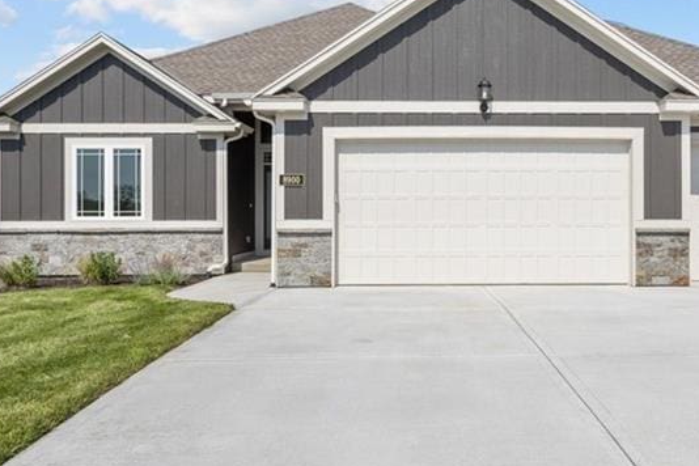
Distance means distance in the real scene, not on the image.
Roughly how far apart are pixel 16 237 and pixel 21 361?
10089 millimetres

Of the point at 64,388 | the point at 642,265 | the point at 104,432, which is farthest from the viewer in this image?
the point at 642,265

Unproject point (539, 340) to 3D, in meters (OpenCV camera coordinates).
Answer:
(1.91, 1.08, 8.01)

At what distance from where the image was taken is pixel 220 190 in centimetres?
1658

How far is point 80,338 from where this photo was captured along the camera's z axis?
8.74 meters

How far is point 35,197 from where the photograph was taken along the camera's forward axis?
55.5 feet

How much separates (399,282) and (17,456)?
9.55 m

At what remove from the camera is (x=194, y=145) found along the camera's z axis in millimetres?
16608

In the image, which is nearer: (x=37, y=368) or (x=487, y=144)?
(x=37, y=368)

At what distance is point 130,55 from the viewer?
16.7 metres

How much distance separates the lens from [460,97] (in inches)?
546

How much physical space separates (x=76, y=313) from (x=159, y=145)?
6461mm

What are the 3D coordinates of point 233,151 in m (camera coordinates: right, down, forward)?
(-2.39, -1.70, 17.64)

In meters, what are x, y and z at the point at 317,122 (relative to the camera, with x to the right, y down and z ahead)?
(-0.52, -1.87, 14.13)

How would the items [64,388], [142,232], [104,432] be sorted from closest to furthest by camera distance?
[104,432], [64,388], [142,232]

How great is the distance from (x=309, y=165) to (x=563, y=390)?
28.8 feet

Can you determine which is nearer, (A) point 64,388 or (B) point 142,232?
(A) point 64,388

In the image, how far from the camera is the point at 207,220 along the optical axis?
1662cm

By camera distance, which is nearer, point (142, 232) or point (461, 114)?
point (461, 114)

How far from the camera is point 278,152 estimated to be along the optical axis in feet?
46.4

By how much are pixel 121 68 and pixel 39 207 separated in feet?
10.4

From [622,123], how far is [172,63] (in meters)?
10.6

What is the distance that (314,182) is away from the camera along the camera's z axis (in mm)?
14057
